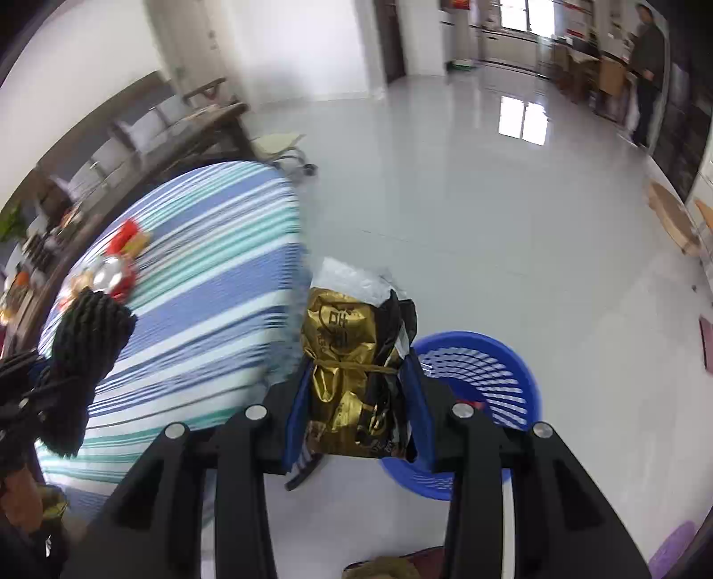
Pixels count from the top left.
What's the distance from my viewpoint to the surface at (370,128)?

around 60.6 in

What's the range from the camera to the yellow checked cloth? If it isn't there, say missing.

missing

Find the gold-and-black foil packet and give the pixel. If it isn't there, say missing.

(348,356)

So how far away from us is the surface at (192,484) in this picture?

around 1.9 in

